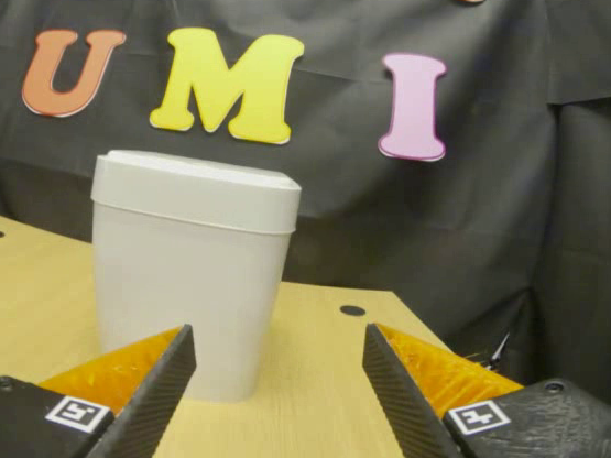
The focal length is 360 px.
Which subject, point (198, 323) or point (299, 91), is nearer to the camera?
point (198, 323)

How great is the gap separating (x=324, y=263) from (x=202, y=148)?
0.42 meters

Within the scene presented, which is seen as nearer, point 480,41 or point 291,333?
point 291,333

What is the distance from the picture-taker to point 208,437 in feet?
1.01

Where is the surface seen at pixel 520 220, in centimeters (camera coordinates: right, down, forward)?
(55.6, -0.4, 79.7)

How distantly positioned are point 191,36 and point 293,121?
0.36 metres

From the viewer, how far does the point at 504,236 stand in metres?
0.81

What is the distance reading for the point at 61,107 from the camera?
2.348 feet

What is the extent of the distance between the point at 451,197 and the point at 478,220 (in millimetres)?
102

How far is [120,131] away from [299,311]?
0.63m

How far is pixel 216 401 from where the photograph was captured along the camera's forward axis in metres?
0.37

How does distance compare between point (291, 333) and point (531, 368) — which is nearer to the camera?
point (291, 333)

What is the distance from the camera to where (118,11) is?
2.263ft

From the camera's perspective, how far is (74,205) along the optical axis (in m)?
0.77

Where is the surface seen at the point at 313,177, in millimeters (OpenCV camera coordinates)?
(18, -131, 793)

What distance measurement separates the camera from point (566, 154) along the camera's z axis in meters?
0.71

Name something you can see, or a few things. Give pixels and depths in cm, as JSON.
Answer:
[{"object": "bin", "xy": [188, 273], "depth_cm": 30.9}]

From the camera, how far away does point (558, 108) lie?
0.73 metres
